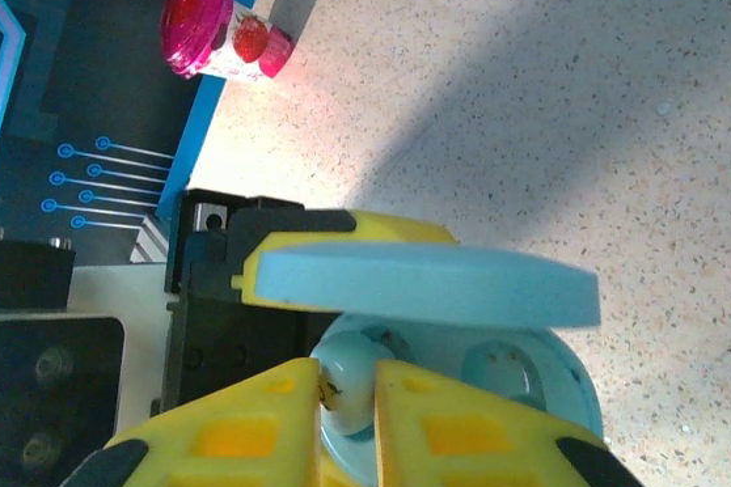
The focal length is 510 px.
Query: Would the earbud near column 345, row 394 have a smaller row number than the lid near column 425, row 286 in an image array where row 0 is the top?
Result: no
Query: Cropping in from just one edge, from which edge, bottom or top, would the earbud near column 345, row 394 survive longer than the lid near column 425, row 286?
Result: top
